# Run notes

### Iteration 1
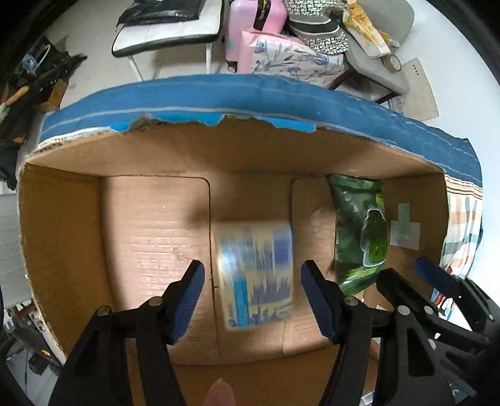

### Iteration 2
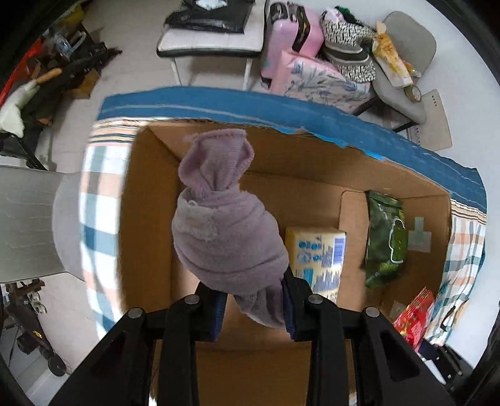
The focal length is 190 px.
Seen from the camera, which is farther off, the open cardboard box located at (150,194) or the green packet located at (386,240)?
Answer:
green packet
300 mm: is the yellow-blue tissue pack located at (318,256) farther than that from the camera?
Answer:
no
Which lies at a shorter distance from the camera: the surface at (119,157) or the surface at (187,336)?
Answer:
surface at (187,336)
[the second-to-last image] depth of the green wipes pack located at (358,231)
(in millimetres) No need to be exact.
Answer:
162
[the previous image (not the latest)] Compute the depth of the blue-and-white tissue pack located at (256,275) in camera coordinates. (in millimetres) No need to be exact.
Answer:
151
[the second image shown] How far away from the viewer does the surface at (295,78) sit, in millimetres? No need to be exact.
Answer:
707
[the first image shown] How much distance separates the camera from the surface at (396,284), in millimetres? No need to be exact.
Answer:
91
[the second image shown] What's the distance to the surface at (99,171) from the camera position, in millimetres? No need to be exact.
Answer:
193
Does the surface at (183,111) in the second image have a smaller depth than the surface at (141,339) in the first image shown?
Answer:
no
